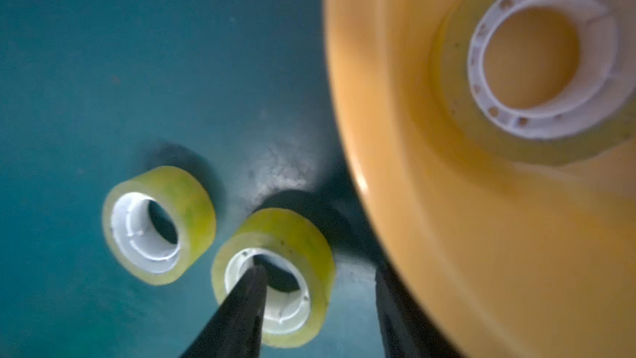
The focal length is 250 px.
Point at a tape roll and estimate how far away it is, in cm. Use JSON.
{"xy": [156, 261], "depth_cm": 11.3}
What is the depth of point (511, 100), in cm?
7.9
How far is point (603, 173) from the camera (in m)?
0.077
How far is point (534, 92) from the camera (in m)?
0.077
